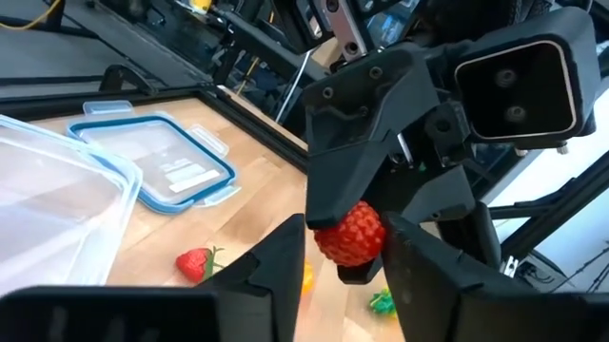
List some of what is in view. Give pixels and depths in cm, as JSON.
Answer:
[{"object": "bumpy red berry", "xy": [349, 234], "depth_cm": 9.7}]

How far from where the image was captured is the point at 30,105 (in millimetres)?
334

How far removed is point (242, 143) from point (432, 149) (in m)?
0.49

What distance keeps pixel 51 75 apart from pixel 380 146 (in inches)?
98.74

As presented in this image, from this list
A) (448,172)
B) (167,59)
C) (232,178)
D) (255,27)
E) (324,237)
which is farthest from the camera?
(167,59)

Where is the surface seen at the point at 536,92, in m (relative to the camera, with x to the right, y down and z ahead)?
(0.101, -0.036, 0.135)

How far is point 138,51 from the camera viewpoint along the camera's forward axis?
2.96 metres

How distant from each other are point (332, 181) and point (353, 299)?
0.35 m

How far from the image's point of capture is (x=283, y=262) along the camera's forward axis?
0.07 m

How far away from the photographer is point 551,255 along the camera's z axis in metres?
2.67

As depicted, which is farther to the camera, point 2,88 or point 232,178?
point 2,88

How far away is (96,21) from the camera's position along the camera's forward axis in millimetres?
2964

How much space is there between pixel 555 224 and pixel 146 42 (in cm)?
379.8

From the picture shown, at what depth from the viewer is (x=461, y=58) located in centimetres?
14.7

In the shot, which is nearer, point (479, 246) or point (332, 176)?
point (332, 176)

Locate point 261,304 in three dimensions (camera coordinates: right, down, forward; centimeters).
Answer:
(-0.7, 1.9, 4.5)

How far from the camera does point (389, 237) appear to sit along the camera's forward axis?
0.274ft

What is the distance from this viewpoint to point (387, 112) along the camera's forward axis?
11.7cm
